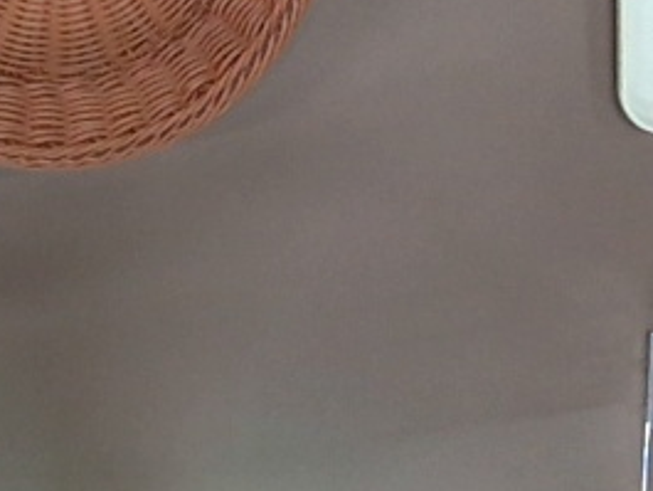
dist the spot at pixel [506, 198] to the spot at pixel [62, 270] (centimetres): 28.8
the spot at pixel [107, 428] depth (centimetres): 65.3
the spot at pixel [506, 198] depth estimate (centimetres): 64.0
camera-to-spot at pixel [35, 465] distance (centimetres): 65.4
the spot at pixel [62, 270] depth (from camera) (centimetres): 59.5
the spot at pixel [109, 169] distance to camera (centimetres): 57.4
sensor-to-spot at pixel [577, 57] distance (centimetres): 60.8
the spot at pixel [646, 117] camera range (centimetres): 62.9
